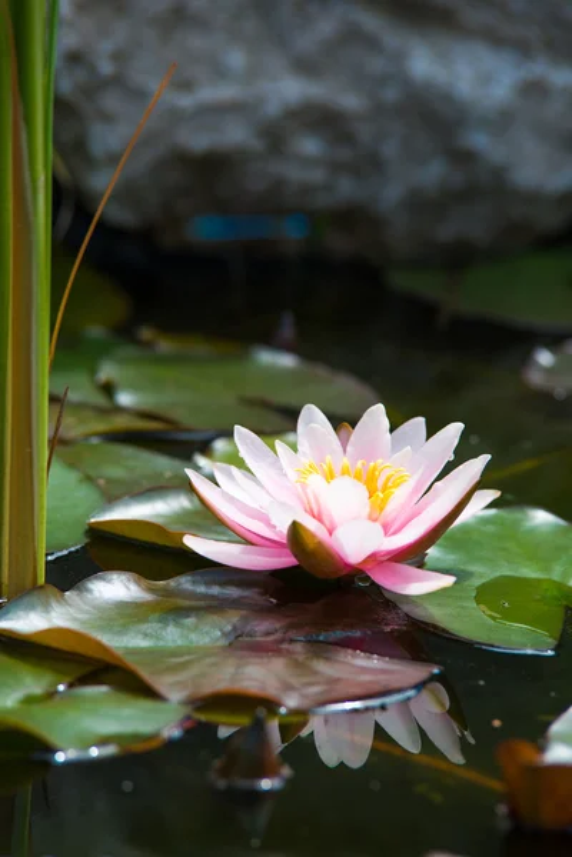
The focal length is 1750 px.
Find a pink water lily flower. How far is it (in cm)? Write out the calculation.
Position in the image: (342, 502)
Edges: (185, 536), (496, 493)
Size in pixels = sqrt((496 - 185)**2 + (536 - 493)**2) = 314 px
Actual size ~ 11.8 cm
Distance = focal length * actual size / size in pixels = 1750 * 11.8 / 314 = 65.8 cm
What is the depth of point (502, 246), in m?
1.264
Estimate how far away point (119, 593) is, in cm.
64.6
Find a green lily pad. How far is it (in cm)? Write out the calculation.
Position in the image: (229, 387)
Edges: (97, 379), (375, 396)
Size in pixels = sqrt((375 - 97)**2 + (396 - 379)**2) = 279 px
Actual size ~ 14.6 cm
Distance = focal length * actual size / size in pixels = 1750 * 14.6 / 279 = 91.6 cm
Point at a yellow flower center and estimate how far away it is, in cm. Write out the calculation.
Position in the image: (363, 474)
Edges: (298, 467), (402, 484)
Size in pixels = sqrt((402 - 298)**2 + (484 - 467)**2) = 105 px
Actual size ~ 4.0 cm
Distance = focal length * actual size / size in pixels = 1750 * 4.0 / 105 = 66.7 cm
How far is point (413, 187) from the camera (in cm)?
120.2
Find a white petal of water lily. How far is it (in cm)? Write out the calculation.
Position in the image: (240, 554)
Edges: (183, 542), (296, 563)
Size in pixels = sqrt((296 - 183)**2 + (563 - 542)**2) = 115 px
Actual size ~ 4.3 cm
Distance = focal length * actual size / size in pixels = 1750 * 4.3 / 115 = 65.4 cm
